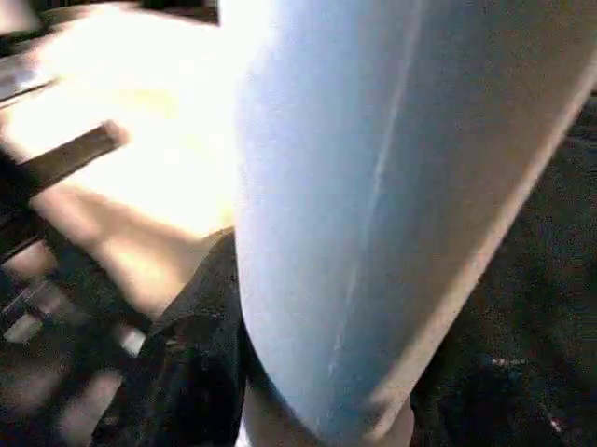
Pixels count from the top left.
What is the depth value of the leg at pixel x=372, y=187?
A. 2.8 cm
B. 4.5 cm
B
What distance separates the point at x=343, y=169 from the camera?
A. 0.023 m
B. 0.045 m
B
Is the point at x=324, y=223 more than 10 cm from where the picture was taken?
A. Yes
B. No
B
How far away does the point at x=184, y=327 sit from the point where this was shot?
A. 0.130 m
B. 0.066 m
B
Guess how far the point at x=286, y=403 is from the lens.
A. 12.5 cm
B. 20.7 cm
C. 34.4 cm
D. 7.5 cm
D
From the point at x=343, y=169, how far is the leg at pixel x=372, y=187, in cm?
0.4 cm
